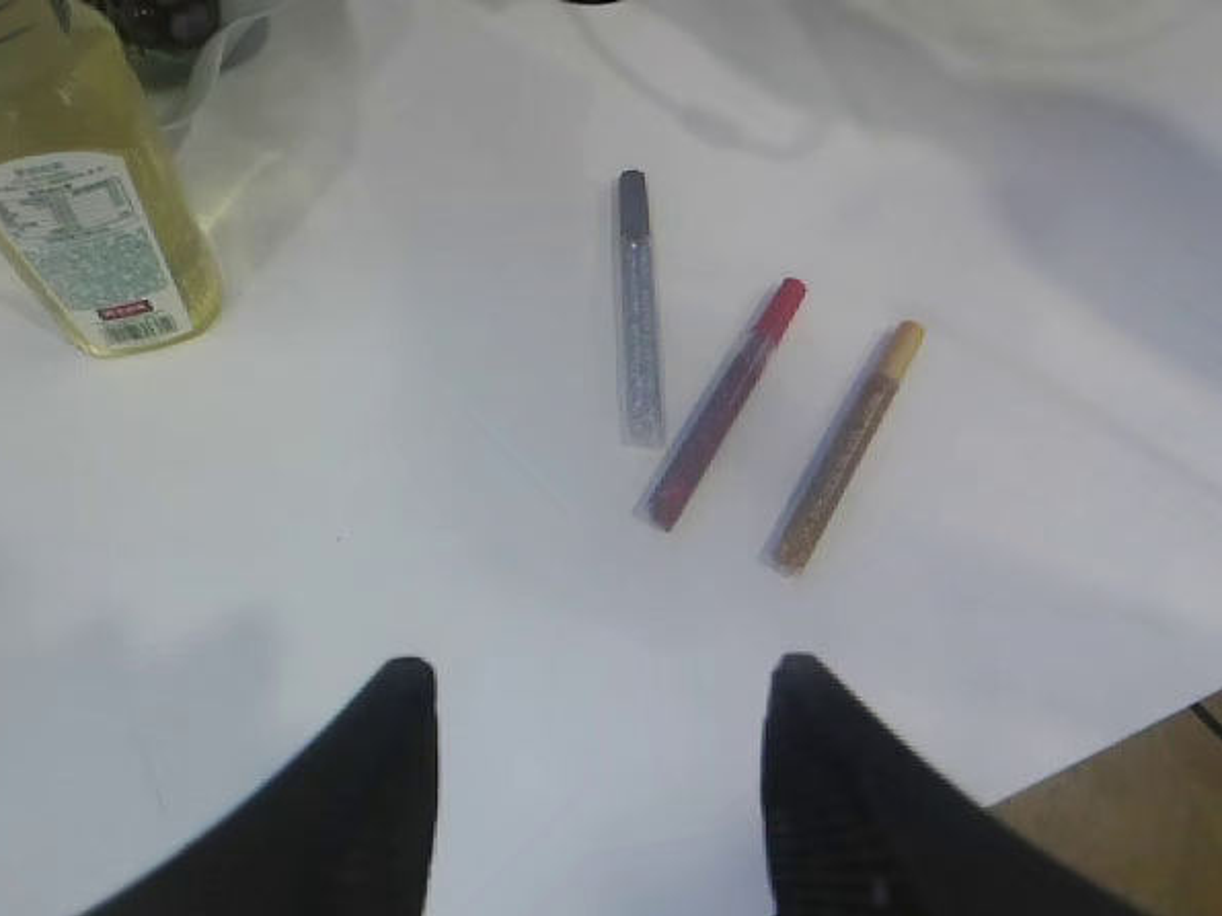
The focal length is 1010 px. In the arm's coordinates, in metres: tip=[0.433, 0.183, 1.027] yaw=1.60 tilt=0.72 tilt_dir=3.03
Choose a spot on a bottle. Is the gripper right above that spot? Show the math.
Bottle: pixel (68, 185)
Spot straight below the gripper: (503, 792)
Offset right in the picture ≈ -0.141 m
Offset up in the picture ≈ 0.170 m
Picture right, in the arm's axes = (cos(yaw), sin(yaw)) = (cos(1.60), sin(1.60)) = (-0.029, 1.000)
Picture up, in the arm's axes = (-sin(yaw), cos(yaw)) = (-1.000, -0.029)
Move = offset right * picture right + offset up * picture up = -0.141 * (-0.029, 1.000) + 0.170 * (-1.000, -0.029) = (-0.166, -0.146) m
Target = tip + move = (0.433, 0.183) + (-0.166, -0.146) = (0.267, 0.037) m
Length of the move = sqrt((-0.166)^2 + (-0.146)^2) = 0.221 m
Lined up (within 0.02 m)? 0.221 >= 0.02, so no
